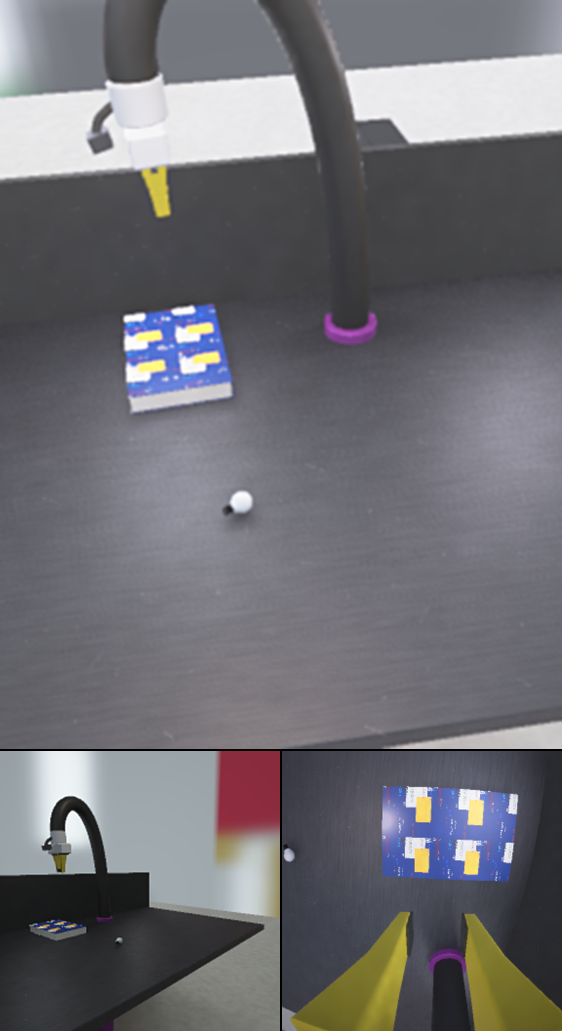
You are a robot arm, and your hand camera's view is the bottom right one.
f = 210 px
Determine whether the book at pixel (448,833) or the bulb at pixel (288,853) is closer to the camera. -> The book.
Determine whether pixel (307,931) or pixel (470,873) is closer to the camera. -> Pixel (470,873).
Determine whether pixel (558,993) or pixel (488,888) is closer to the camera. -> Pixel (558,993).
